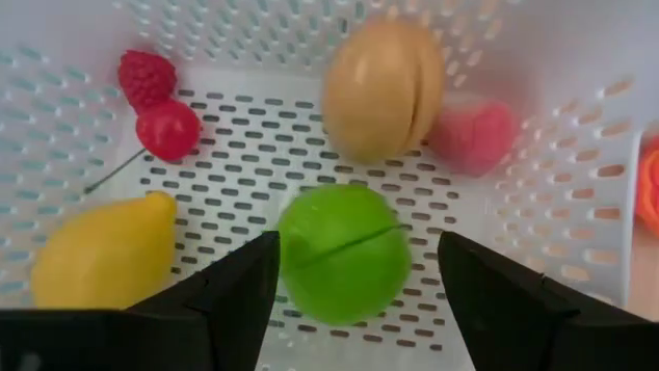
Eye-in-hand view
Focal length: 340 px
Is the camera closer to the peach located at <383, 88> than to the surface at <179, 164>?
Yes.
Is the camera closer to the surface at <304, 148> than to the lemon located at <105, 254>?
No.
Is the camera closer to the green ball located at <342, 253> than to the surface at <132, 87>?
Yes.
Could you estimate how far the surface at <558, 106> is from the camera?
The depth is 10.9 cm.
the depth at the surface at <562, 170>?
Roughly 10.3 cm.
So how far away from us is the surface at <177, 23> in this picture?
Approximately 13.0 cm.
